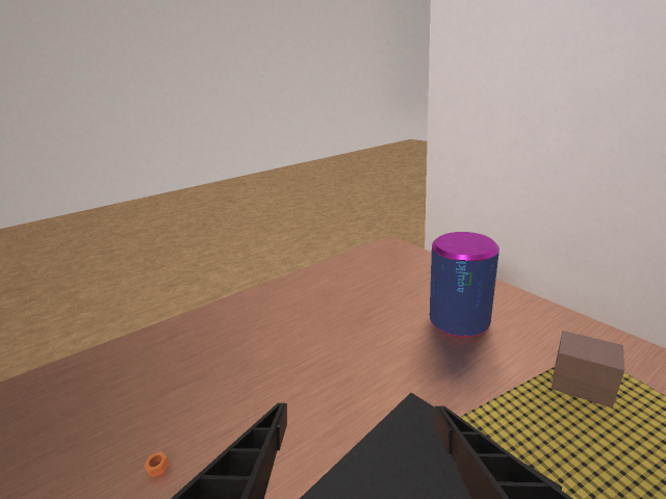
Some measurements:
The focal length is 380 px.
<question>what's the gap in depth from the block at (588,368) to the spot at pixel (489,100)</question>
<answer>About 264 mm further away.</answer>
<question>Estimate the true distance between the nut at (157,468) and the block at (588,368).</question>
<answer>Roughly 391 mm in a straight line.</answer>
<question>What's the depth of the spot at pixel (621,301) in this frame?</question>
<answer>Roughly 535 mm from the viewpoint.</answer>
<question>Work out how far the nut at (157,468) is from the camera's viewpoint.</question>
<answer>I'd say 320 mm.</answer>
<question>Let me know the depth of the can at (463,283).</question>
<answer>Maybe 418 mm.</answer>
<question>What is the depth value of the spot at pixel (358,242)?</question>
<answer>Estimated at 2621 mm.</answer>
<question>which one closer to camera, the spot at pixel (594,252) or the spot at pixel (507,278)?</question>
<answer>the spot at pixel (594,252)</answer>
